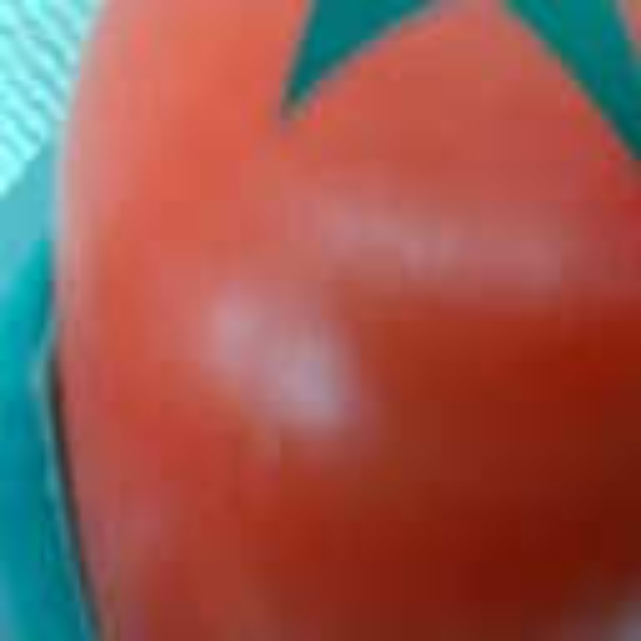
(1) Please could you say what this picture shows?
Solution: It shows a blurry close-up of a shiny red object that looks like a tomato with green leaf shapes on top.
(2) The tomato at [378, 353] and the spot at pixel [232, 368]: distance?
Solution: About 1.1cm apart.
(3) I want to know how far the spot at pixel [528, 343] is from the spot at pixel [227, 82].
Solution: Straight line: 2.6cm.
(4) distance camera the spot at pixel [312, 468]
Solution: The camera is 4.3cm from the spot at pixel [312, 468].
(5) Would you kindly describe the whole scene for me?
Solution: A glossy, rounded object fills most of the view, red with soft pale highlights and pointed green shapes at the top, much like a tomato. A teal, curved item is partly visible along the left edge, and a pale, textured surface shows in the upper left corner. The picture is close up and rather blurry.
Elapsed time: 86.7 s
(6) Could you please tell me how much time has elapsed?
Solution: 86.7 s
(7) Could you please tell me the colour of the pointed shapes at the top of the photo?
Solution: Dark teal green.
